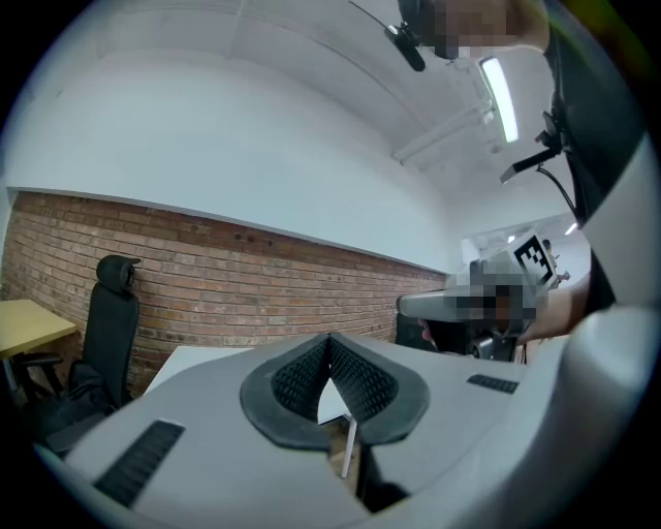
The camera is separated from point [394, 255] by 138 centimetres.
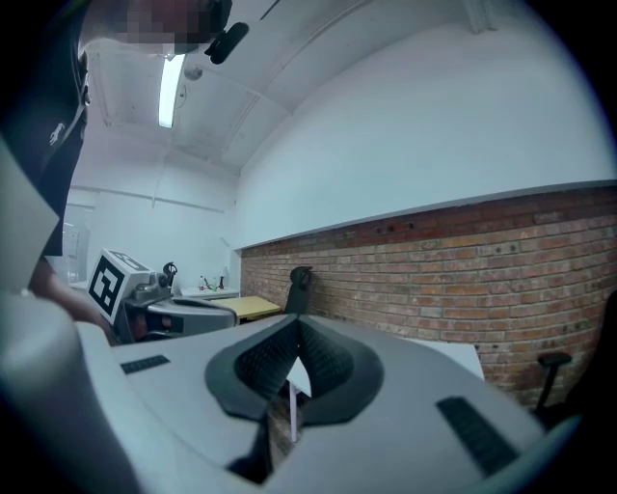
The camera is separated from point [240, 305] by 130 centimetres.
